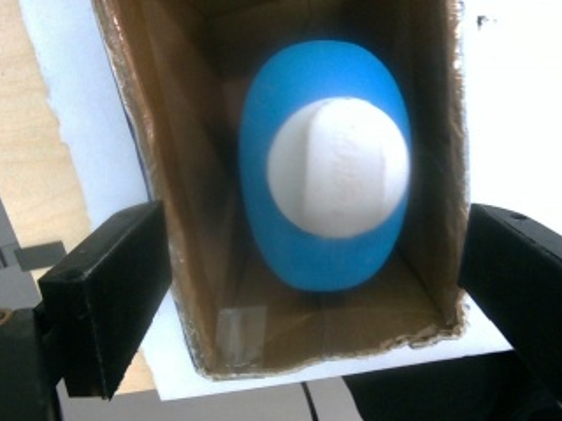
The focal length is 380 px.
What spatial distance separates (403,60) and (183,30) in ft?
0.351

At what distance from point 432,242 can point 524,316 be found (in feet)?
0.187

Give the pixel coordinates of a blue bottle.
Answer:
(327, 165)

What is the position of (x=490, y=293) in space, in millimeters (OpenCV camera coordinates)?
(49, 19, 89)

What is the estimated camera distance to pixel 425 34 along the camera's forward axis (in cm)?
12.0

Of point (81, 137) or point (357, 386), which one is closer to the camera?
point (81, 137)

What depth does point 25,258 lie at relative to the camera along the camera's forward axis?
1.083 feet

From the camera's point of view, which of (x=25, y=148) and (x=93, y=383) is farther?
(x=25, y=148)

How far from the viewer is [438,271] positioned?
0.134 meters

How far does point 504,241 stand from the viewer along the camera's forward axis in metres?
0.083

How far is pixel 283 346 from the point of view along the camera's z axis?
0.137 m

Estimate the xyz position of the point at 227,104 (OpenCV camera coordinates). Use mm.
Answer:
(-38, -76, 271)

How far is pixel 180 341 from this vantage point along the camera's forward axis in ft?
1.095

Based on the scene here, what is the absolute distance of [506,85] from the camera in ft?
0.853

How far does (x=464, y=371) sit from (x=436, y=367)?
0.100ft

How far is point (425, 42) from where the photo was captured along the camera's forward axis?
0.121m

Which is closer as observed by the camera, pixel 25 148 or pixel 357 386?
pixel 25 148

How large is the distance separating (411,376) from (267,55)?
1.246 ft
